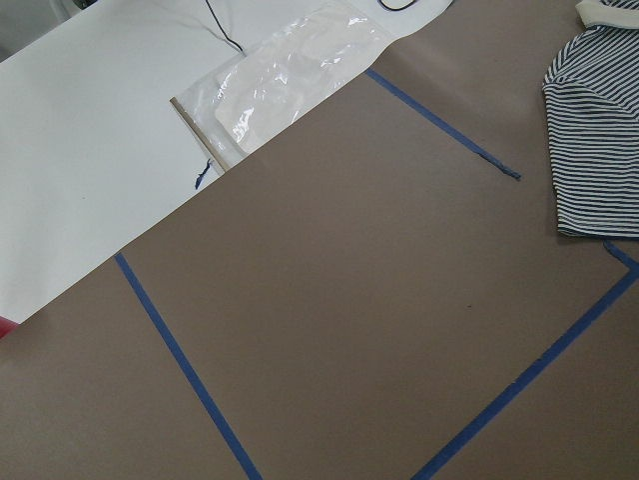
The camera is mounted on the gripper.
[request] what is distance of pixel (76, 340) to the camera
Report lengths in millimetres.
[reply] 524mm
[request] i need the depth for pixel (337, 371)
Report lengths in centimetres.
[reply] 45.6cm
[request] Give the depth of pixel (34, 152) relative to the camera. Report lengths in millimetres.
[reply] 822mm
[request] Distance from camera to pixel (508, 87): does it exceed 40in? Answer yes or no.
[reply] no
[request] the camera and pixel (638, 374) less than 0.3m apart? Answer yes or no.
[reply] no
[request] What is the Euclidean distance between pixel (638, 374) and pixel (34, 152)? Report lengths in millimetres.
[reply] 932mm
